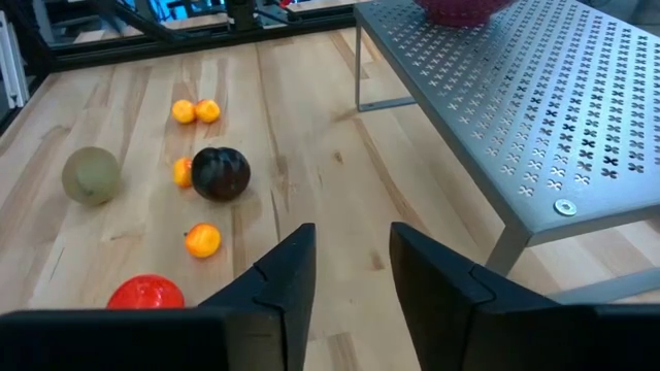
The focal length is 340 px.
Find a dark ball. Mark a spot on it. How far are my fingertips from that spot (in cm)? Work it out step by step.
Where the fingertips would meet: at (359, 242), depth ≈ 10.9 cm
Dark ball: at (221, 166), depth ≈ 32.9 cm
Forward = object depth − fingertip depth = 32.9 − 10.9 = 22.0 cm
Right of the fingertips ≈ -11.5 cm
Down from the fingertips ≈ -3.7 cm
Straight-line distance = √(forward² + right² + down²) = √(22.0² + (-11.5)² + (-3.7)²) = 25.1 cm
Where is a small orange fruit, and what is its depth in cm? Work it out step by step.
Pixel: (202, 237)
Opposite edges: (186, 240), (220, 240)
Apparent span = 220 − 186 = 34 px
Physical span ≈ 3.0 cm
Depth = focal length × physical span ÷ apparent span = 340 × 3.0 ÷ 34 = 30.0 cm
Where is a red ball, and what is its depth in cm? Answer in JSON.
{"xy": [147, 292], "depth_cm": 24.8}
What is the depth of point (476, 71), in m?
0.261
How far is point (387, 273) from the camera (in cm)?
29.4
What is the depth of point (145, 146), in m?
0.441
